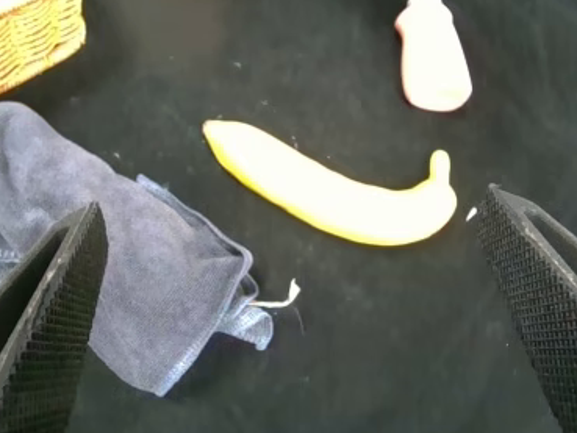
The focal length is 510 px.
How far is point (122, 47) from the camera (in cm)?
35.5
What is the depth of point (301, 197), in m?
0.31
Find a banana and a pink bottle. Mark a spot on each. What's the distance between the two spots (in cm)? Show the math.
Banana: at (371, 214), depth ≈ 31.8 cm
Pink bottle: at (433, 61), depth ≈ 39.4 cm
Difference in the image plane ≈ 13.9 cm
Depth difference = 39.4 − 31.8 = 7.6 cm
Straight-line distance = √(difference in the image plane² + depth difference²) = √(13.9² + 7.6²) = 15.8 cm
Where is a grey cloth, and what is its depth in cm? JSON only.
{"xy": [179, 288], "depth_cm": 24.1}
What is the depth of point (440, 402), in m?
0.31
